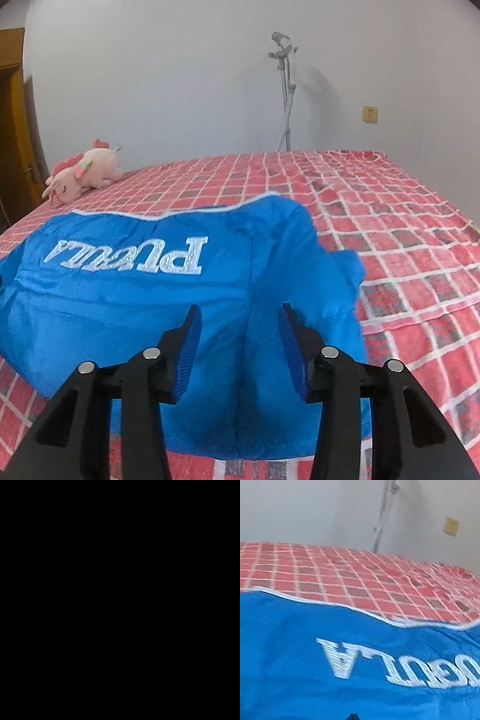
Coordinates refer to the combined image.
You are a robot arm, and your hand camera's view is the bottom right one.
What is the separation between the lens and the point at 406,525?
129.9 cm

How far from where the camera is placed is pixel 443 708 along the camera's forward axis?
0.186m

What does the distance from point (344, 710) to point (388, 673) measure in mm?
64

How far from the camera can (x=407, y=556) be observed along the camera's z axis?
4.494 ft

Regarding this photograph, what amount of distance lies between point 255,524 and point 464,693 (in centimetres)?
116.1

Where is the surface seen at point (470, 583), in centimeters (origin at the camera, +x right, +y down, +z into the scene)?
(42.0, -8.2, 89.2)

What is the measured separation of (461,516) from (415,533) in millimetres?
327

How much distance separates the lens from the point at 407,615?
1.520 ft

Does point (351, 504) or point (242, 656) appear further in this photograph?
point (351, 504)

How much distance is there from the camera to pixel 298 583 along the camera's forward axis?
1.605 ft

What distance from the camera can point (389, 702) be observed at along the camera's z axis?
7.01 inches

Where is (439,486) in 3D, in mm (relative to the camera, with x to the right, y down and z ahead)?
(465, -628, 1241)

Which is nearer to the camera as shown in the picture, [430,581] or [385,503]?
[430,581]

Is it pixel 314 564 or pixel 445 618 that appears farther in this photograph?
pixel 314 564

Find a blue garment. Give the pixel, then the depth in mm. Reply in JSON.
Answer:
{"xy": [329, 710], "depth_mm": 156}

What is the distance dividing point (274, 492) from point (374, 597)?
86.7 centimetres

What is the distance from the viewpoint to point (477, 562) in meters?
1.484

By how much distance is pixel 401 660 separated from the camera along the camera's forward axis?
238mm
